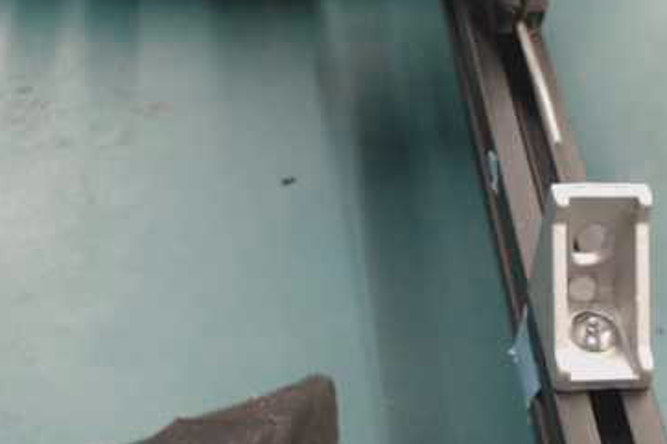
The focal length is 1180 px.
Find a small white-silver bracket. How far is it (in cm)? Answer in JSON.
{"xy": [590, 275], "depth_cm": 22.7}
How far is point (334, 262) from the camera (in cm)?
28.5
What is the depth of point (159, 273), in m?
0.275
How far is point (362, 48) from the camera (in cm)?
34.6
